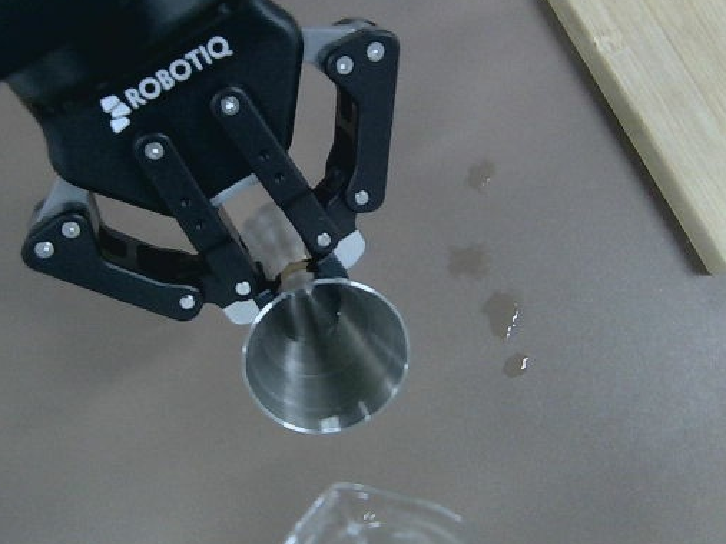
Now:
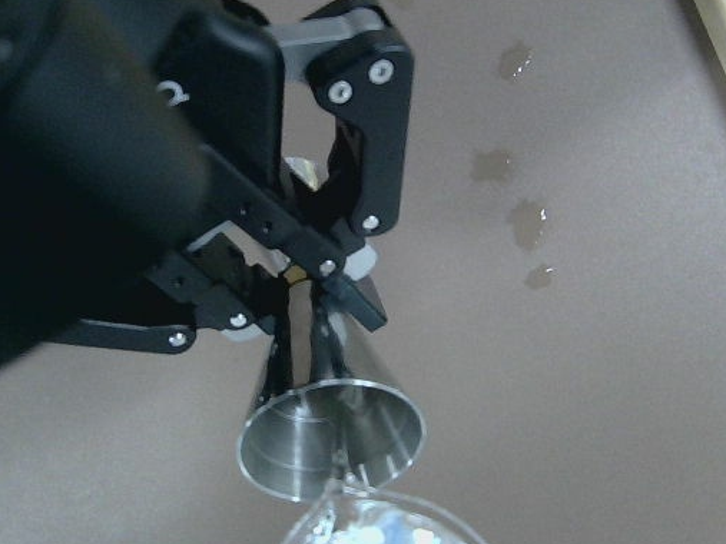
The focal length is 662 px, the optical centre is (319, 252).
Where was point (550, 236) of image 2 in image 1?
[522, 327]
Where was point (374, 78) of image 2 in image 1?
[370, 55]
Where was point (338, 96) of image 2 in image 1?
[343, 68]
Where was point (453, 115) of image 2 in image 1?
[431, 216]
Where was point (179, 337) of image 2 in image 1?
[189, 299]
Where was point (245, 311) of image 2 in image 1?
[250, 278]
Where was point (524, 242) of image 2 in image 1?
[499, 330]
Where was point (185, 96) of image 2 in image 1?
[229, 52]
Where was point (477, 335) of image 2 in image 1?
[458, 421]
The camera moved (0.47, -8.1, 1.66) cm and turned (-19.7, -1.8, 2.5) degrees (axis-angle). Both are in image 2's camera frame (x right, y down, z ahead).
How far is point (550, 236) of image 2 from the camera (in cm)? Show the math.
Same point in image 1: (522, 327)
Lens distortion: small
Without the rotation = (522, 327) rotated by (19.7, 1.8, -2.5) degrees = (548, 86)
Shift in y = 86 - 236 = -150 px
Pixels from centre = 86 - 252 = -166 px
Depth = (focal length · move down - pixels from centre · move ahead) / shift = (662 · (-8.1) - (-166) · 1.66) / (-150) = (-5362.2 - (-275.56)) / (-150) = -5086.64 / (-150) = 33.9 cm
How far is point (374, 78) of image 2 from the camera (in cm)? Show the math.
Same point in image 1: (370, 55)
Lens distortion: small
Without the rotation = (370, 55) rotated by (19.7, 1.8, -2.5) degrees = (387, -238)
Shift in y = -238 - 78 = -316 px
Pixels from centre = -238 - 252 = -490 px
Depth = (focal length · move down - pixels from centre · move ahead) / shift = (662 · (-8.1) - (-490) · 1.66) / (-316) = (-5362.2 - (-813.4)) / (-316) = -4548.8 / (-316) = 14.4 cm
